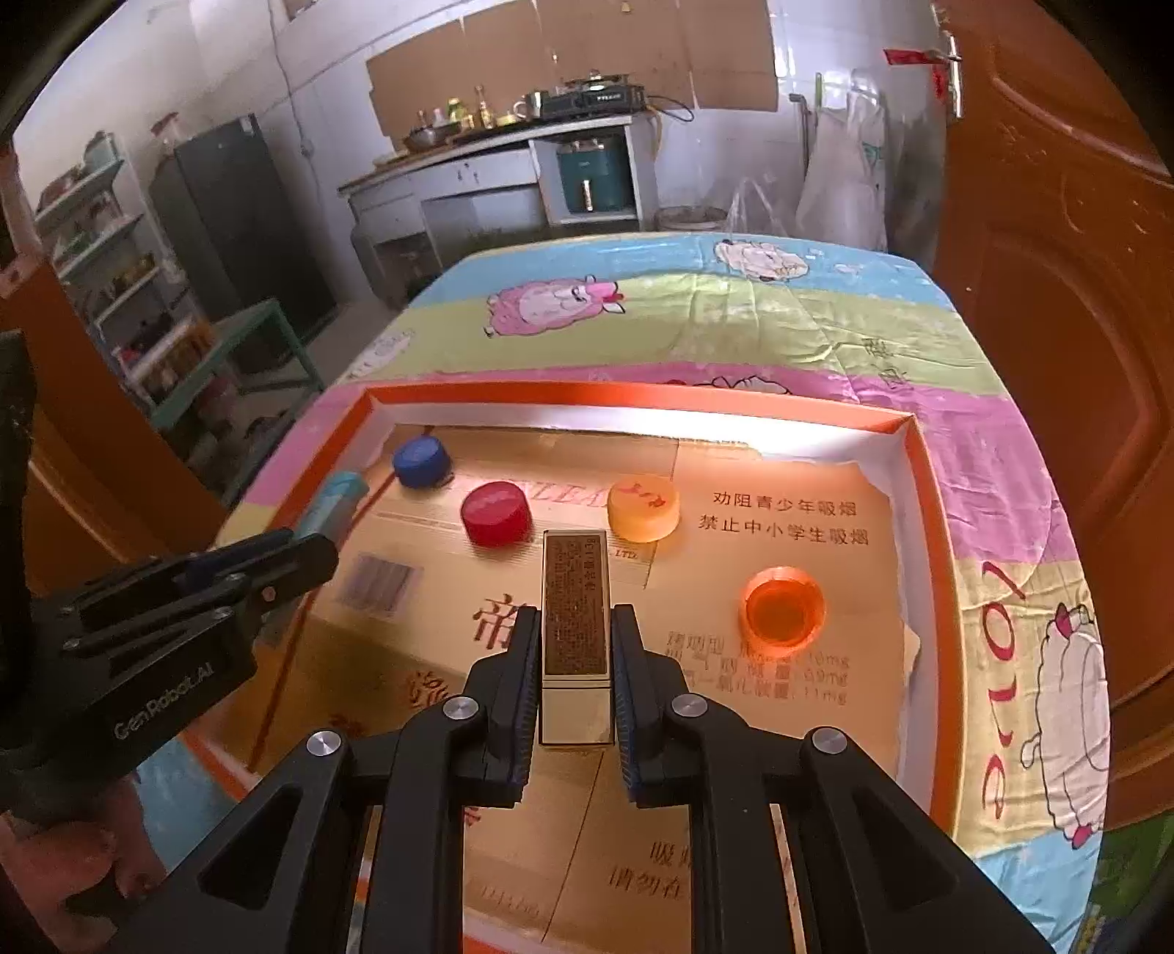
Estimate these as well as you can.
Now determine: the orange-rimmed shallow box seen at column 932, row 514 or the gold rectangular lighter seen at column 577, row 610, which is farther from the camera?
orange-rimmed shallow box
Identify whichever of the blue cap seen at column 423, row 461 and the orange cap seen at column 784, row 606 lies farther from the camera.
blue cap
What's the camera's distance to the yellow cap seen at column 644, row 507, in mm? Number only.
178
With the gripper opened to 65 millimetres, will the red cap seen at column 497, row 514 fit between the fingers? Reply YES or NO.
YES
